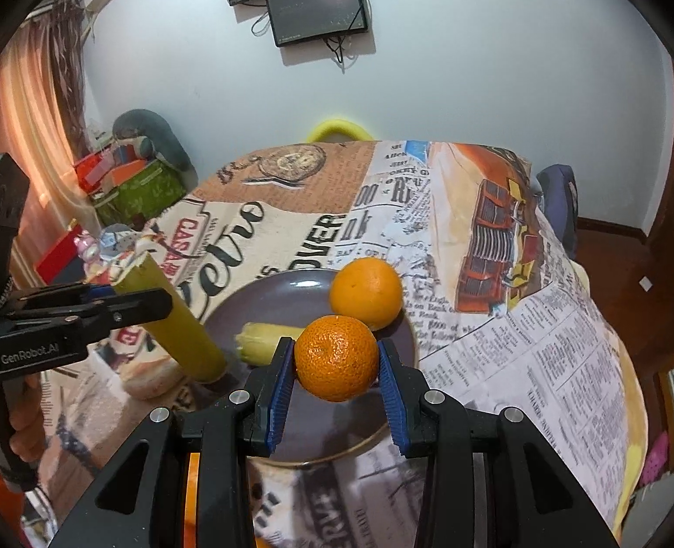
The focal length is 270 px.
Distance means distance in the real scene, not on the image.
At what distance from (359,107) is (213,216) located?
0.94 metres

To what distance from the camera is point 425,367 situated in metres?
0.20

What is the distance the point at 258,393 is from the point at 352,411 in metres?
0.12

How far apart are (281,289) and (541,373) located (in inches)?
10.20

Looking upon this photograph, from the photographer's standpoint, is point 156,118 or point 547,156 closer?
point 547,156

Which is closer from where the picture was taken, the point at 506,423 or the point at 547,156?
the point at 506,423

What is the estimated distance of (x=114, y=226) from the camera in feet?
1.85

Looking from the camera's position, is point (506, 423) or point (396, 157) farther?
point (396, 157)

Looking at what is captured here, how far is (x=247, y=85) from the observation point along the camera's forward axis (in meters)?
1.02

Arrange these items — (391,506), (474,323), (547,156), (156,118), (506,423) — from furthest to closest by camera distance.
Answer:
1. (156,118)
2. (547,156)
3. (474,323)
4. (391,506)
5. (506,423)

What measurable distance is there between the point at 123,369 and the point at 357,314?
0.27 meters

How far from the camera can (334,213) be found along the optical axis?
0.39 m

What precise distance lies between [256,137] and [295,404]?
135.3 cm

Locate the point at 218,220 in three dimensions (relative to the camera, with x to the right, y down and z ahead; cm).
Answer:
(-19.8, -9.0, 41.5)

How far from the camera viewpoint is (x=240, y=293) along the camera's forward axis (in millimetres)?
265

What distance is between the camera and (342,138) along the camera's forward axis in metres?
1.14

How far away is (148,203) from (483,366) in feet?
5.25

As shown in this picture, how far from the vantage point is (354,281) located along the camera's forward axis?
217mm

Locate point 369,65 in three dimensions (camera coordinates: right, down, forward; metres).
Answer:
(0.140, -0.887, 0.895)

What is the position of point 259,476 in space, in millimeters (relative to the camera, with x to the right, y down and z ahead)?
(-54, 142, 146)

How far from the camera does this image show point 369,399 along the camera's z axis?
0.18 m

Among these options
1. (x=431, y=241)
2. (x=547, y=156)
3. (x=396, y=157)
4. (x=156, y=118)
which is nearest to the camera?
(x=431, y=241)

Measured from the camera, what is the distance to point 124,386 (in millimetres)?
192
